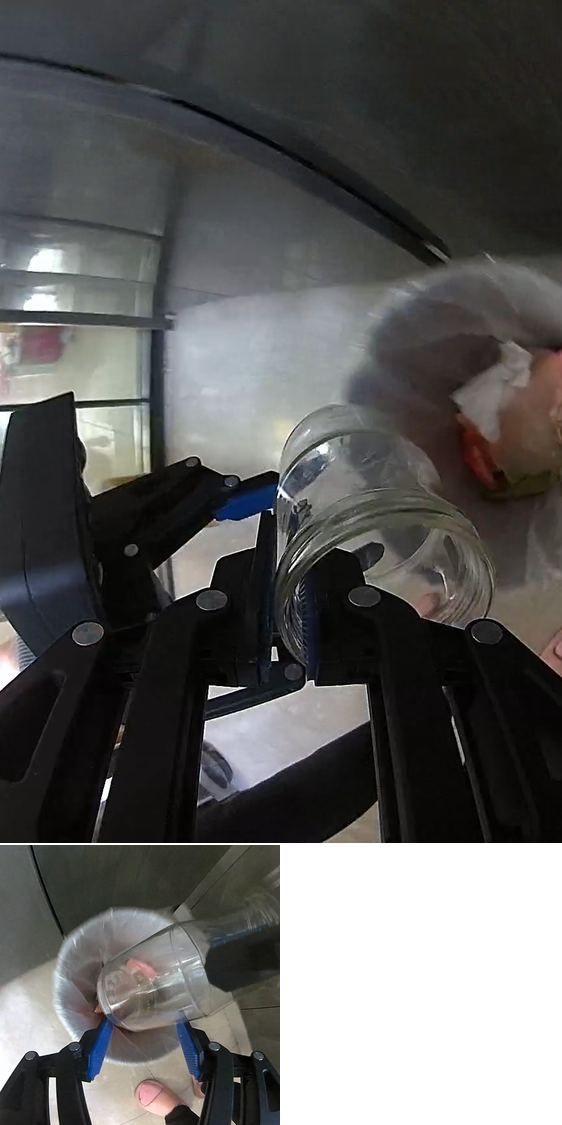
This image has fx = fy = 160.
Input: How far is the spot at x=78, y=1051 from me, looking through this camera? Use cm.
Output: around 7.2 centimetres
Input: Camera-to-spot at x=84, y=1049 range? Use cm.
Output: around 7.8 centimetres
Input: The spot at x=228, y=1094 is less than 3.1 centimetres from camera, true?
Output: no
